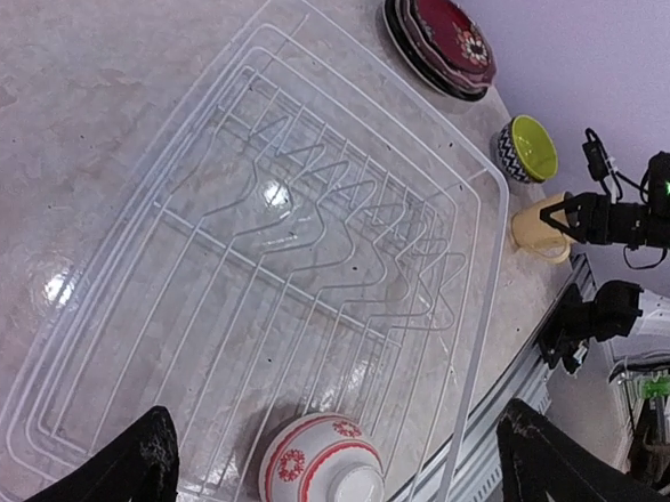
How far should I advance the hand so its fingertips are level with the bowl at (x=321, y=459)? 0.103m.
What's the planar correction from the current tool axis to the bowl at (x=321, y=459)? Left by 0.008m, down by 0.186m.
